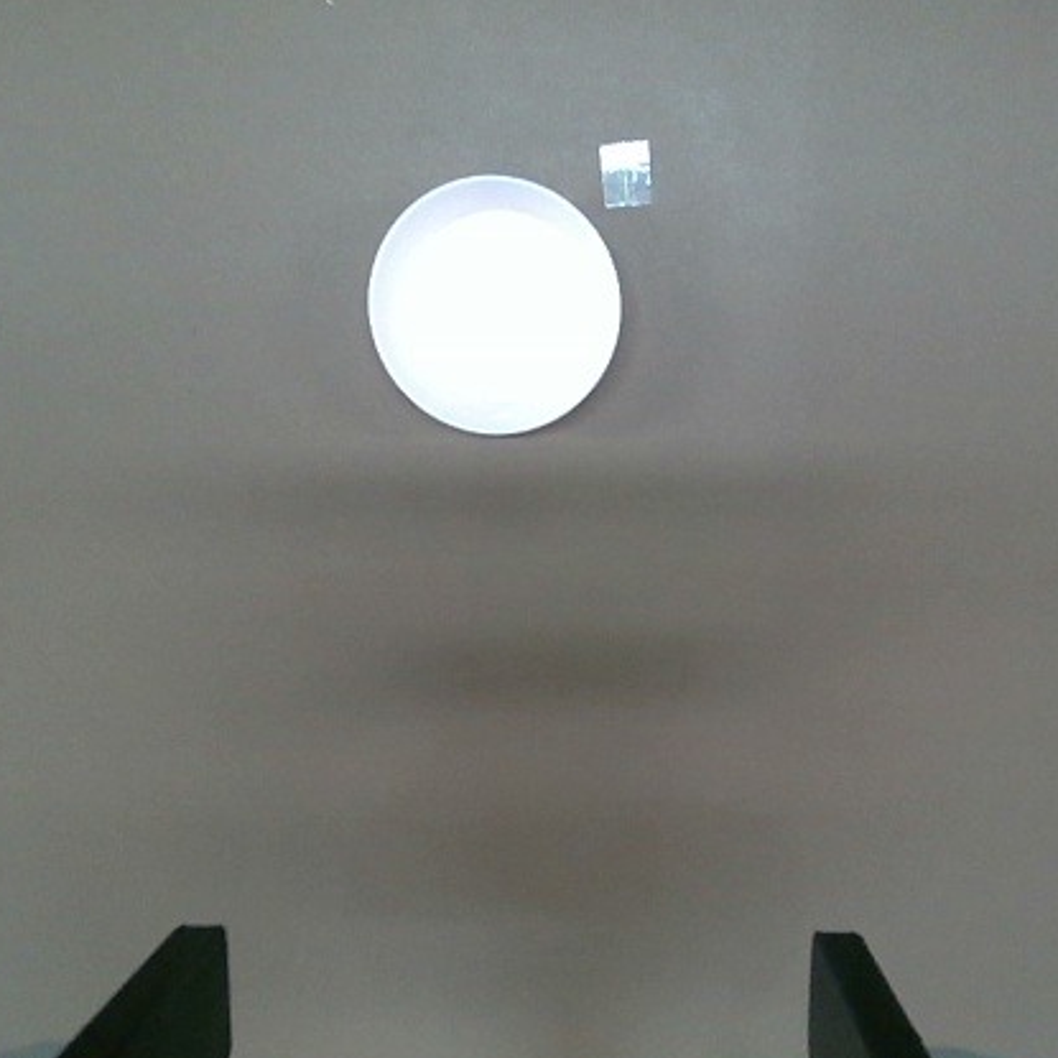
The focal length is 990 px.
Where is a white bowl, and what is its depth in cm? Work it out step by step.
Pixel: (495, 304)
Endpoints: (403, 213), (585, 395)
Size in pixels = √((585 - 403)² + (395 - 213)²) = 257 px
Real size ≈ 13.0 cm
Distance from the camera = focal length × real size / size in pixels = 990 × 13.0 / 257 = 50.1 cm
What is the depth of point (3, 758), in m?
0.591
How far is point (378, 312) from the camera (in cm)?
50.9
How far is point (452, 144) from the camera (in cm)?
49.4
